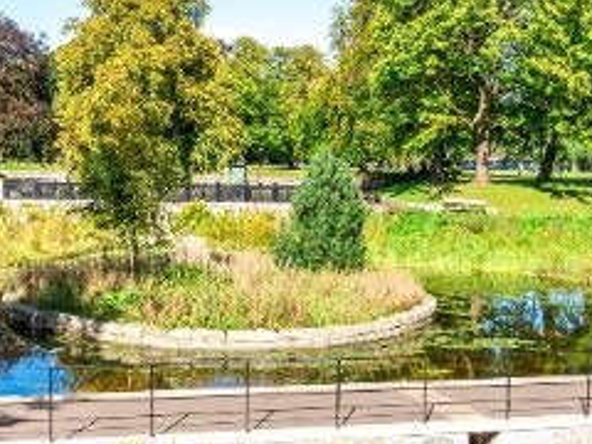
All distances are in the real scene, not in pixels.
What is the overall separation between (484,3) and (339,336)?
111 feet

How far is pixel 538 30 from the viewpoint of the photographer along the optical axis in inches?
2054

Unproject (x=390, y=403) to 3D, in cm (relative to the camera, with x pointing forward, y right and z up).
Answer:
(1749, 174, -334)

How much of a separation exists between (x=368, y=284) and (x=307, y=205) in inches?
137

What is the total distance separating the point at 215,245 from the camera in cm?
4009

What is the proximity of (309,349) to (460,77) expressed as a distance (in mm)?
34640

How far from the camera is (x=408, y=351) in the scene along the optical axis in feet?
81.2

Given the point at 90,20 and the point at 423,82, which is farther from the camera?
the point at 423,82

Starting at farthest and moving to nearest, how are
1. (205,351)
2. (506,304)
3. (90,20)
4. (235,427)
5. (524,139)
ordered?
(524,139)
(90,20)
(506,304)
(205,351)
(235,427)

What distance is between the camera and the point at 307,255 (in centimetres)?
3062

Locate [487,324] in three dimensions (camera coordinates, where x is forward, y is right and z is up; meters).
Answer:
(28.58, 5.69, -3.07)

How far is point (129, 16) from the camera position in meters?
40.9

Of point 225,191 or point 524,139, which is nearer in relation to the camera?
point 225,191

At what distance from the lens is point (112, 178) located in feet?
90.9

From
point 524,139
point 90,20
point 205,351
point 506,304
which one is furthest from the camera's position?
point 524,139

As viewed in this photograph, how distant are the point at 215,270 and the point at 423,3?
32.3m

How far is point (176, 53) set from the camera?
39655 mm

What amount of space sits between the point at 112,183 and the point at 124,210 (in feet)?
3.00

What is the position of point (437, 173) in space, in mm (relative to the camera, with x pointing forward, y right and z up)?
(64164, 9435, 3179)

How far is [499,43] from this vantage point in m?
53.3

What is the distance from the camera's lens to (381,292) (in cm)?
2849

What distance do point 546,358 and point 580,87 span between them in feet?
107

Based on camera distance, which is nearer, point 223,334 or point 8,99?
point 223,334
